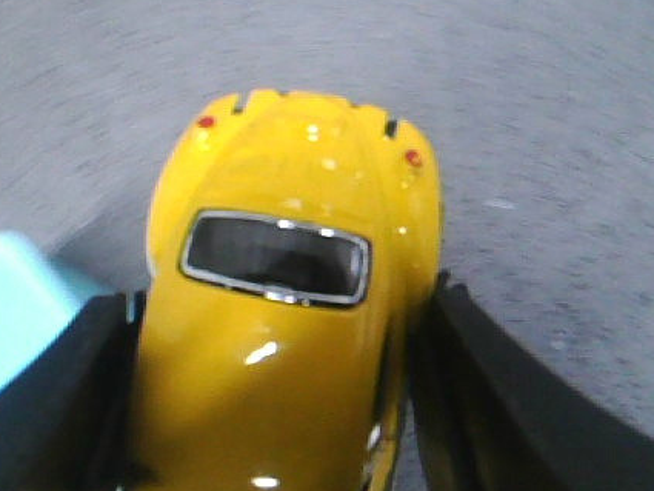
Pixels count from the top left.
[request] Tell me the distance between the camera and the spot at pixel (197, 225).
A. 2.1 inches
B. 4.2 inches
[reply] B. 4.2 inches
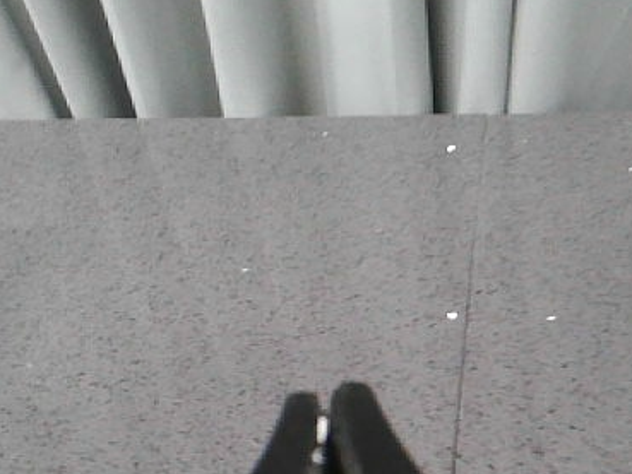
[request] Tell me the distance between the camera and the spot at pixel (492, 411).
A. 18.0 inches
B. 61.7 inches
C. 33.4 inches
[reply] A. 18.0 inches
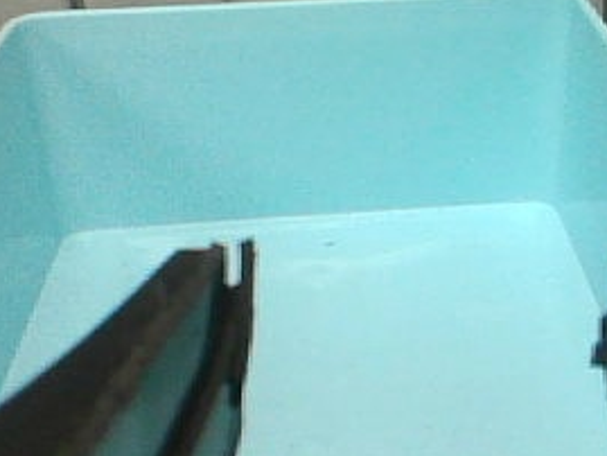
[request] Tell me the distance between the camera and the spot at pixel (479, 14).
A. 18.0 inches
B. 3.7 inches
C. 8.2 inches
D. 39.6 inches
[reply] A. 18.0 inches
